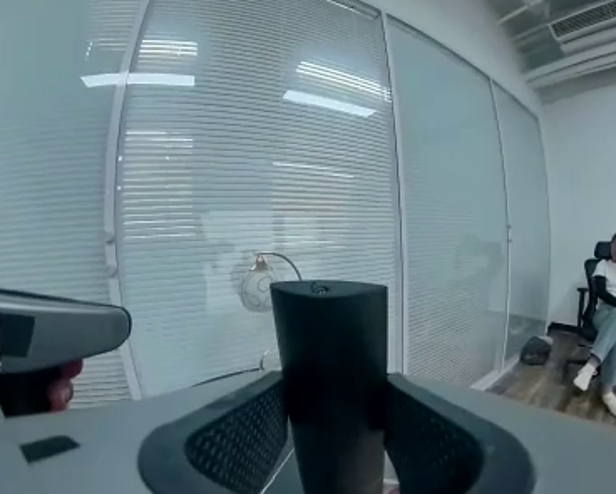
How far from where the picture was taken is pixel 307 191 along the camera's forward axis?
3.021ft

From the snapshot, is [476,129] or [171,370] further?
[476,129]

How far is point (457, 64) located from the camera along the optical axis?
51.48 inches

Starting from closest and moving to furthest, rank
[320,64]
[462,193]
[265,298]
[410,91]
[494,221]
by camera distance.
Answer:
1. [265,298]
2. [320,64]
3. [410,91]
4. [462,193]
5. [494,221]

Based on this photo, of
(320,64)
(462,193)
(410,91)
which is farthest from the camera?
(462,193)

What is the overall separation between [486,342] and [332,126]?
162.7cm

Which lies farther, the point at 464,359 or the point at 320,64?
the point at 464,359

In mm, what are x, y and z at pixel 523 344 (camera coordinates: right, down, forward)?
(1840, 852, 1645)

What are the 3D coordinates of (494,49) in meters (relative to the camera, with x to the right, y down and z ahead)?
(1.568, -1.761, 1.517)

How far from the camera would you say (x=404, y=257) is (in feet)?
3.501

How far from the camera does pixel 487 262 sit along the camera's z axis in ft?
4.464

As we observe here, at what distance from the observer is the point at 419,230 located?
111.7 cm

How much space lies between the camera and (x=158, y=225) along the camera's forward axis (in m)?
0.737

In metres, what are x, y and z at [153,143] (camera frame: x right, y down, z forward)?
(-0.497, -0.326, 0.724)

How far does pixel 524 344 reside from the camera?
1.664 meters

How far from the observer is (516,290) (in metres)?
1.542

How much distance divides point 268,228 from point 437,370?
3.824 feet

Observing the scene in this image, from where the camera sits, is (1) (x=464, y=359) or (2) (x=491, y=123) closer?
(1) (x=464, y=359)

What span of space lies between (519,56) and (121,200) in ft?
11.524

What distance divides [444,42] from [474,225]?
4.028 feet

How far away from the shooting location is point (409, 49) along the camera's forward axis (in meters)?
1.131

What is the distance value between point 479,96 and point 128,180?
6.762 feet

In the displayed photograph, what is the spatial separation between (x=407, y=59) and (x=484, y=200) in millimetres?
962
